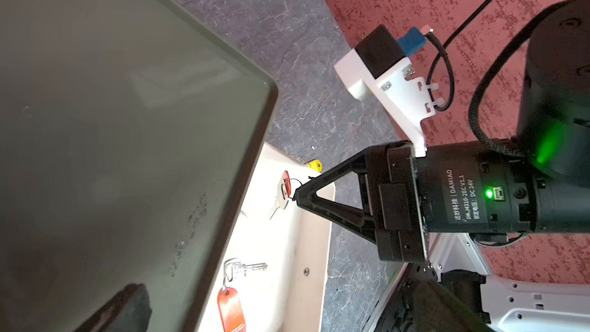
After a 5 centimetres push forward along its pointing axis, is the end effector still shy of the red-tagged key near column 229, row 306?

Yep

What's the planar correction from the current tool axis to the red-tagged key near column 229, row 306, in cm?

4.9 centimetres left, then 17.5 centimetres down

